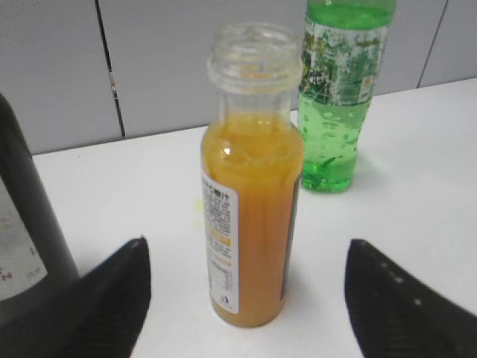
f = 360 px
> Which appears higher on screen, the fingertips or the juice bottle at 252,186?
The juice bottle at 252,186
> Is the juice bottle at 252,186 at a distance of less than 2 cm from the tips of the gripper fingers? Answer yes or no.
No
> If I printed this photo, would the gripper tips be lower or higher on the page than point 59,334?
Higher
